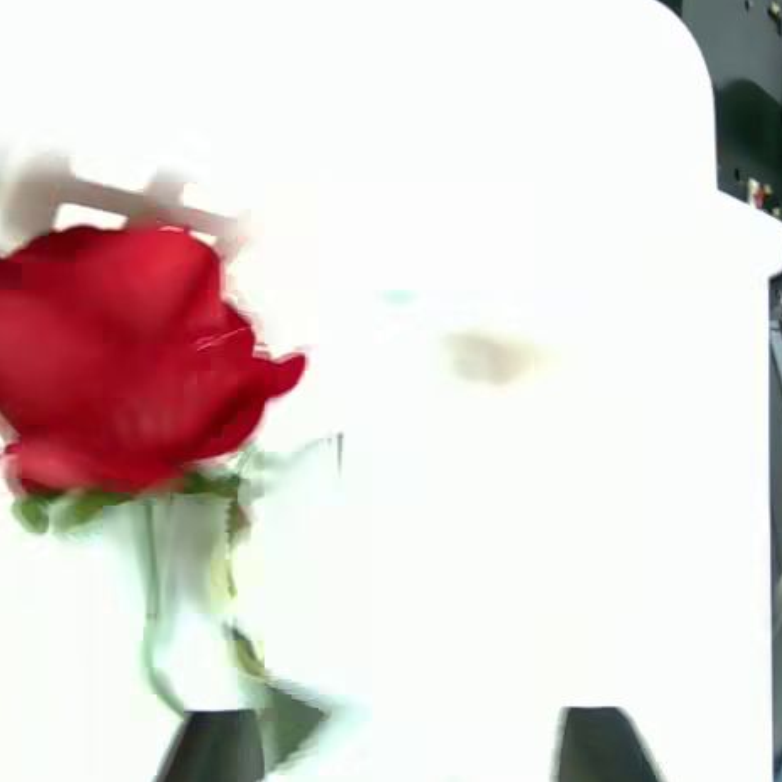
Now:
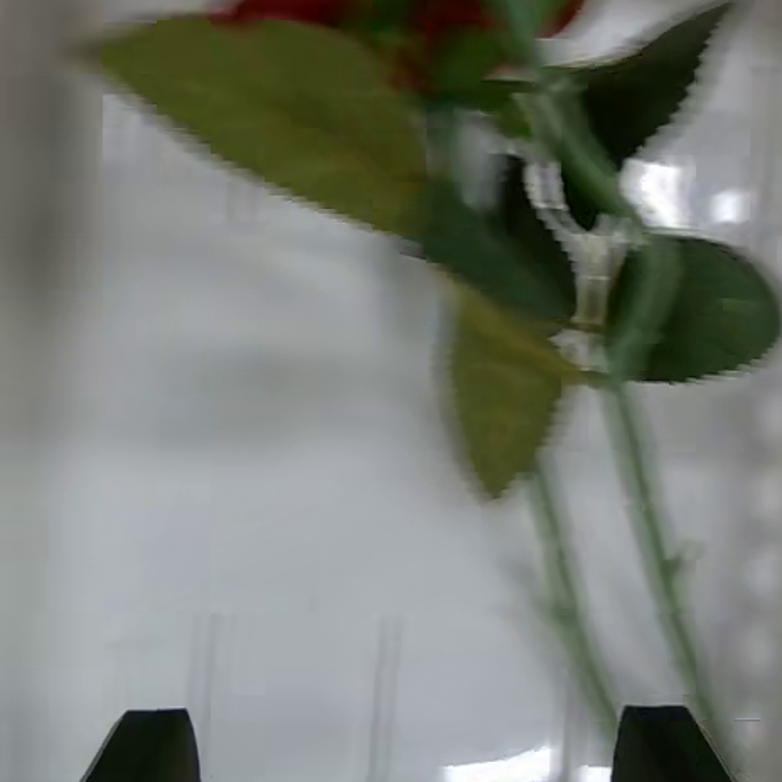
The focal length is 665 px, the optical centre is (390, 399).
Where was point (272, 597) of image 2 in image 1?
out of view
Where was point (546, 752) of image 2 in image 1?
out of view
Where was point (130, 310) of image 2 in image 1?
out of view
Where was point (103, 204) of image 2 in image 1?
out of view
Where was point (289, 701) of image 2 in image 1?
out of view
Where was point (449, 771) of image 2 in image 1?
out of view
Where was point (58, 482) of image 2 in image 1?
out of view
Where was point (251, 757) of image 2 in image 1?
out of view
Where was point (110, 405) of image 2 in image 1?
out of view
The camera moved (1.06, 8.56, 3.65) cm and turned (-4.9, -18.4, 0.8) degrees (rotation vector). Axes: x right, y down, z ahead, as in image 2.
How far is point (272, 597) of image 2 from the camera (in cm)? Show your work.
Match in image 1: out of view, so can't triangulate
Estimated depth ~ 17.9 cm
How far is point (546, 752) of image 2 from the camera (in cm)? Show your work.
Match in image 1: out of view, so can't triangulate
Estimated depth ~ 19.7 cm
